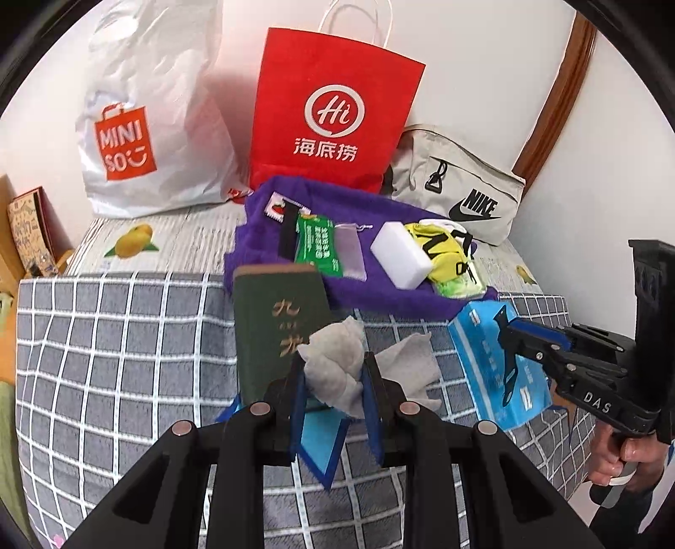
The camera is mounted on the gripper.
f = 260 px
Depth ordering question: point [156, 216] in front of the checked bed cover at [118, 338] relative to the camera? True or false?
false
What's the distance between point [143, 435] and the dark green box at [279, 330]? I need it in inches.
6.2 inches
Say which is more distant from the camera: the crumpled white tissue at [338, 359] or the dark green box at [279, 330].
the dark green box
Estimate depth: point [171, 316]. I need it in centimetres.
21.9 centimetres
